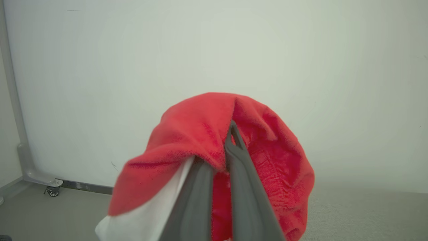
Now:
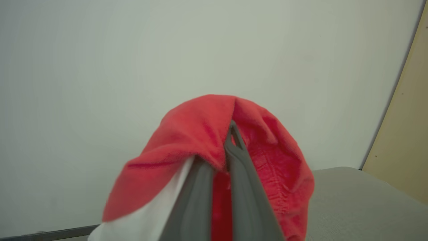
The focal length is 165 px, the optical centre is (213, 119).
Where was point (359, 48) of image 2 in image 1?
out of view
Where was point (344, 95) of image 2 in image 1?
out of view
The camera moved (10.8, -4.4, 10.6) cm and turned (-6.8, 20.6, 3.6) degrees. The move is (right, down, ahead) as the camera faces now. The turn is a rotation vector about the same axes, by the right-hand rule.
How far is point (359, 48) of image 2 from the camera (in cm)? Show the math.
In image 1: out of view, so can't triangulate
Depth ≈ 61.8 cm
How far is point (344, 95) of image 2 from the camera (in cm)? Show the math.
In image 1: out of view, so can't triangulate
Depth ≈ 69.3 cm
